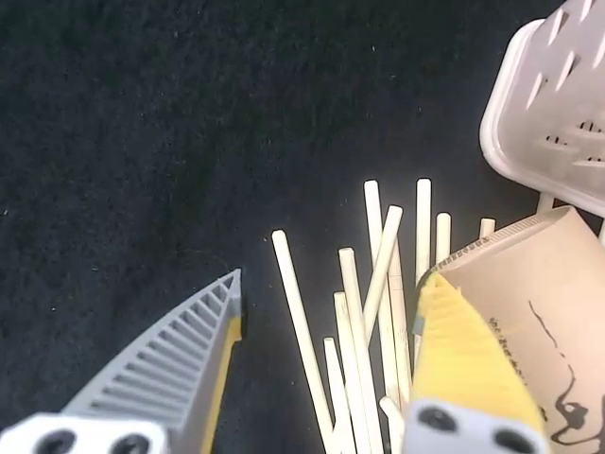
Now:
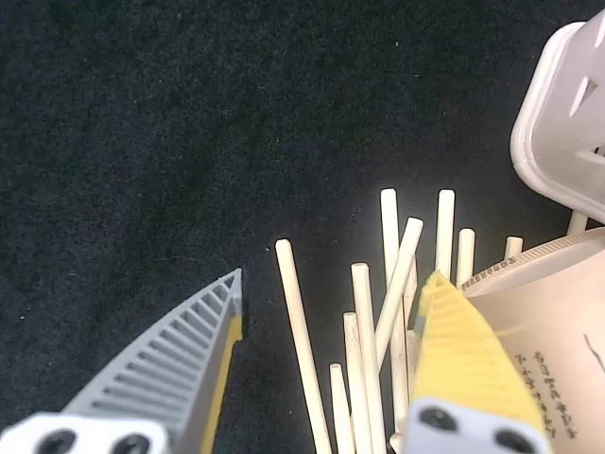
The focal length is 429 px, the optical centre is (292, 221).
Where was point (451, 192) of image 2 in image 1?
[428, 181]
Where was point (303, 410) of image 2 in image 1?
[303, 379]
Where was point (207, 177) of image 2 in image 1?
[208, 178]
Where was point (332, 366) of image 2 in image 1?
[326, 340]
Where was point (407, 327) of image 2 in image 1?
[393, 303]
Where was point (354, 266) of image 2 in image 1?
[341, 251]
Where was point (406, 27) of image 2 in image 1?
[381, 33]
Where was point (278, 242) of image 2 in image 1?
[274, 233]
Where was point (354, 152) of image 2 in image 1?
[339, 149]
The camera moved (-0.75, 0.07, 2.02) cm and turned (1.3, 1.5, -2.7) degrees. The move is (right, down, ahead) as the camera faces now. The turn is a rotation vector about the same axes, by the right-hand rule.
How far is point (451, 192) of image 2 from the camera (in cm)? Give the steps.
In image 1: (428, 181)
Lens distortion: small
With the camera's turn undone = (428, 181) rotated by (-1.3, -1.5, 2.7) degrees = (417, 197)
Disparity in x = 417 - 451 = -34 px
Pixels from centre = 417 - 292 = 125 px
Depth = (focal length · move right - pixels from centre · move ahead) / disparity = (429 · (-0.75) - 125 · 2.02) / (-34) = (-321.75 - 252.5) / (-34) = -574.25 / (-34) = 16.9 cm
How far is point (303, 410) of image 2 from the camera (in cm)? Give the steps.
In image 1: (303, 379)
Lens distortion: small
With the camera's turn undone = (303, 379) rotated by (-1.3, -1.5, 2.7) degrees = (284, 390)
Disparity in y = 390 - 410 = -20 px
Pixels from centre = 390 - 221 = 169 px
Depth = (focal length · move down - pixels from centre · move ahead) / disparity = (429 · 0.07 - 169 · 2.02) / (-20) = (30.03 - 341.38) / (-20) = -311.35 / (-20) = 15.6 cm
